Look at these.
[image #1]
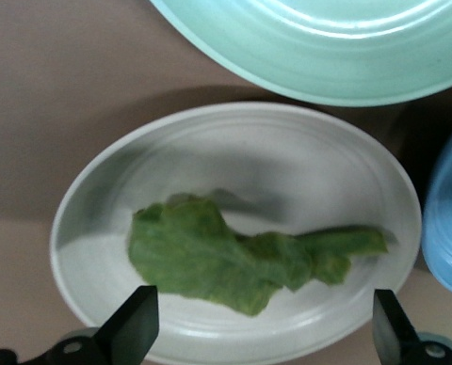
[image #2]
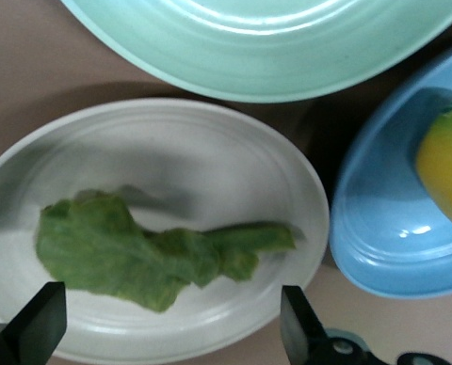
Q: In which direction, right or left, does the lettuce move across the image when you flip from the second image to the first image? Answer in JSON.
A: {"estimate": "right"}
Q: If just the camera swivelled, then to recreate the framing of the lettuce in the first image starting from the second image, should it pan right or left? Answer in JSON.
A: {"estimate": "left"}
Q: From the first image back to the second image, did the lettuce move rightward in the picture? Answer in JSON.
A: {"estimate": "no"}
